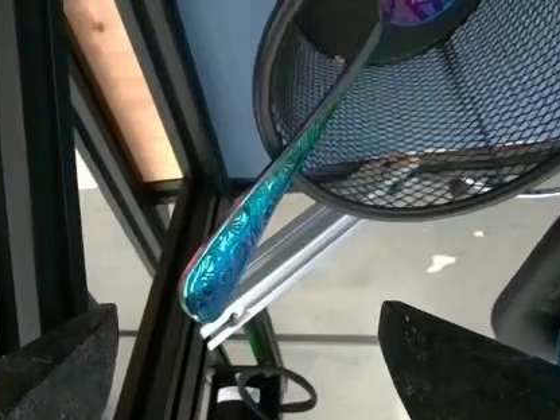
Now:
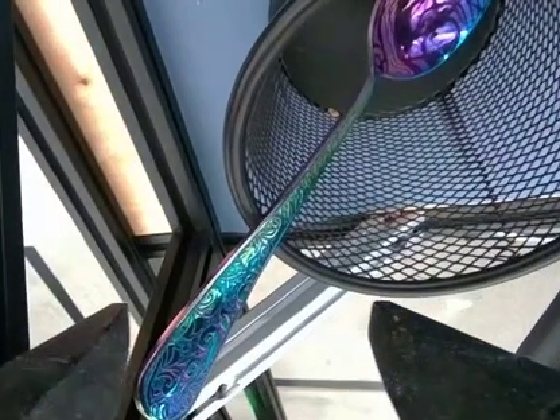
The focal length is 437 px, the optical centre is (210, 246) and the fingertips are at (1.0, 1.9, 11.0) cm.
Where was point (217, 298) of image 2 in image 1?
[246, 219]
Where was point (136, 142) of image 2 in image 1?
[153, 90]
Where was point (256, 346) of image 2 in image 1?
[266, 278]
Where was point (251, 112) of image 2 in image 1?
[277, 56]
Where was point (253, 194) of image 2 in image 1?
[276, 127]
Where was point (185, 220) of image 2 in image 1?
[196, 166]
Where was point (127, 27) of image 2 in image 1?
out of view
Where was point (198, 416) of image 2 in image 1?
[212, 341]
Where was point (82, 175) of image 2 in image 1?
[97, 122]
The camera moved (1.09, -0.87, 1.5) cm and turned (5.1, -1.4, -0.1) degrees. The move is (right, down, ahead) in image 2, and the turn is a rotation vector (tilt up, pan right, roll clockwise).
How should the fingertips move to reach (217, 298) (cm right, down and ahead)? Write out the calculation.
Same point in image 1: (246, 219)
Lens distortion: small
With the camera's turn undone = (246, 219) rotated by (-5.1, 1.4, 0.1) degrees = (257, 258)
Disparity in x = 257 - 217 = 40 px
Pixels from centre = 257 - 210 = 47 px
Depth = (focal length * move right - pixels from centre * move ahead) / disparity = (437 * 1.09 - 47 * 1.5) / 40 = (476.33 - 70.5) / 40 = 405.83 / 40 = 10.1 cm
Right of the camera = (x - centre x) * depth / focal length = (217 - 210) * 10.1 / 437 = 0.2 cm
Down from the camera = (y - centre y) * depth / focal length = (298 - 246) * 10.1 / 437 = 1.2 cm
From the fingertips = (right, down, depth) - fingertips = (0.2, 1.2, 10.1) - (1.0, 1.9, 11.0) = (-0.8, -0.7, -0.9) cm
Would the fingertips close on that exact spot? yes
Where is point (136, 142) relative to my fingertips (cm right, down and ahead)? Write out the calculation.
Same point in image 1: (153, 90)
Lens distortion: small
With the camera's turn undone = (153, 90) rotated by (-5.1, 1.4, 0.1) degrees = (165, 133)
Disparity in x = 165 - 136 = 29 px
Pixels from centre = 165 - 210 = -45 px
Depth = (focal length * move right - pixels from centre * move ahead) / disparity = (437 * 1.09 - (-45) * 1.5) / 29 = (476.33 - (-67.5)) / 29 = 543.83 / 29 = 18.8 cm
Right of the camera = (x - centre x) * depth / focal length = (136 - 210) * 18.8 / 437 = -3.2 cm
Down from the camera = (y - centre y) * depth / focal length = (142 - 246) * 18.8 / 437 = -4.5 cm
From the fingertips = (right, down, depth) - fingertips = (-3.2, -4.5, 18.8) - (1.0, 1.9, 11.0) = (-4.2, -6.4, 7.8) cm
Would the fingertips close on that exact spot? no
